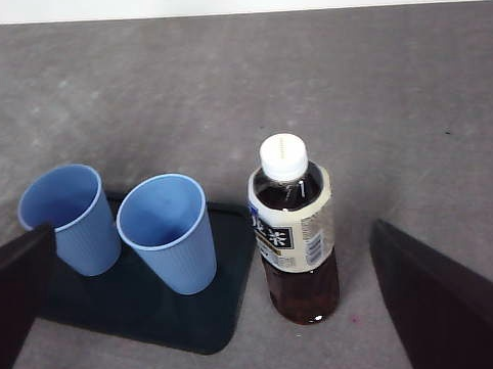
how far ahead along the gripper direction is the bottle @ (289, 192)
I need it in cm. ~17.2 cm
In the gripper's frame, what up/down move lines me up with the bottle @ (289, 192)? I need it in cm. down 8.4 cm
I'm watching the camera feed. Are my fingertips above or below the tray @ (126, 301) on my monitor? above
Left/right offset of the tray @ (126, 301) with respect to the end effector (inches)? left 3.5 in
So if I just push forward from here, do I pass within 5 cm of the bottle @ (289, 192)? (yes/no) no
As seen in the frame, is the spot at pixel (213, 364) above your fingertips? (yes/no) no
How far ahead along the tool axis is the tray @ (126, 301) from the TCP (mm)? ~270 mm
